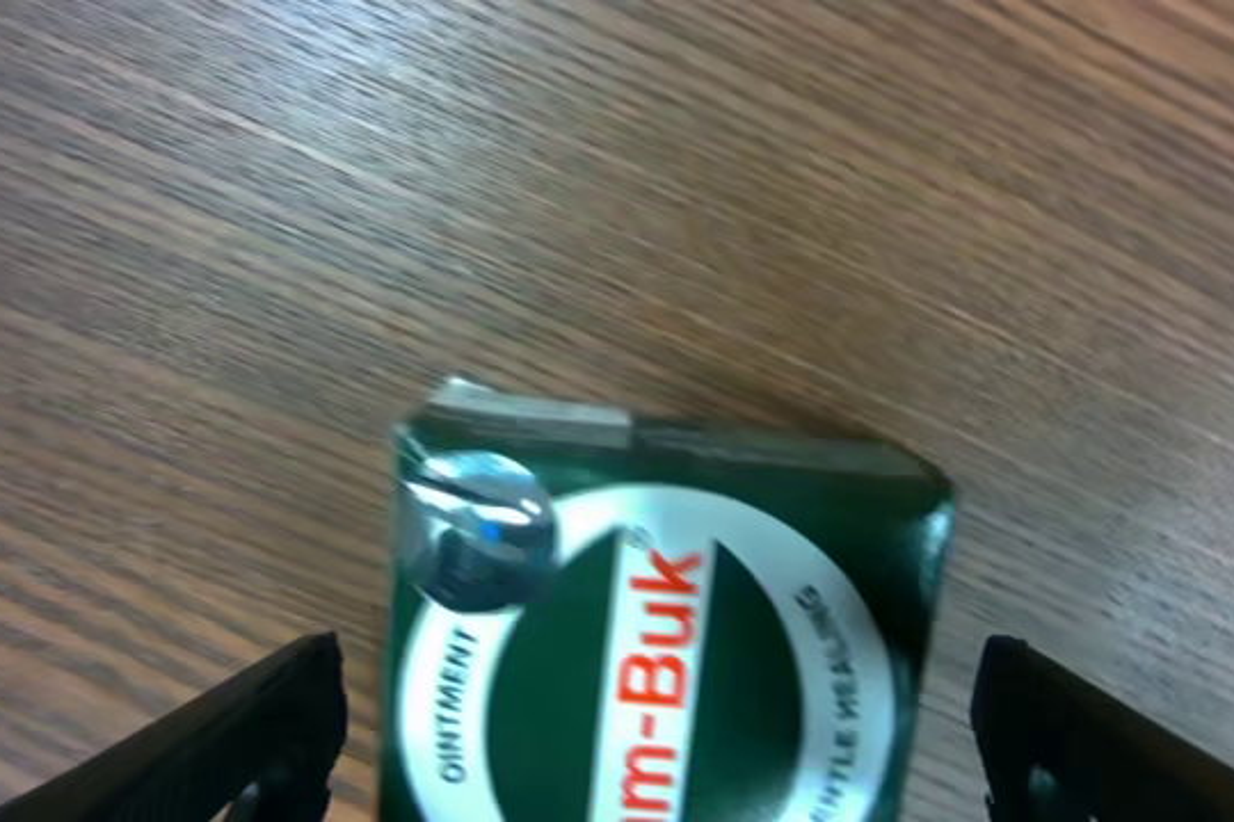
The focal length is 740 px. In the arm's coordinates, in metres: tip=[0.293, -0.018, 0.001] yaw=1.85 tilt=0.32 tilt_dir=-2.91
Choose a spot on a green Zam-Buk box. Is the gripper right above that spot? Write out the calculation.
Green Zam-Buk box: at (670, 574)
Spot straight below the gripper: (657, 674)
Error right in the image ≈ 0.001 m
Error up in the image ≈ 0.019 m
Image right, in the arm's axes = (cos(yaw), sin(yaw)) = (cos(1.85), sin(1.85)) = (-0.276, 0.961)
Image up, in the arm's axes = (-sin(yaw), cos(yaw)) = (-0.961, -0.276)
Move = error right × image right + error up × image up = 0.001 × (-0.276, 0.961) + 0.019 × (-0.961, -0.276) = (-0.019, -0.004) m
Goal = tip + move = (0.293, -0.018) + (-0.019, -0.004) = (0.274, -0.022) m
Distance to move = √((-0.019)² + (-0.004)²) = 0.019 m
Lined up (within 0.02 m)? 0.019 < 0.02, so yes
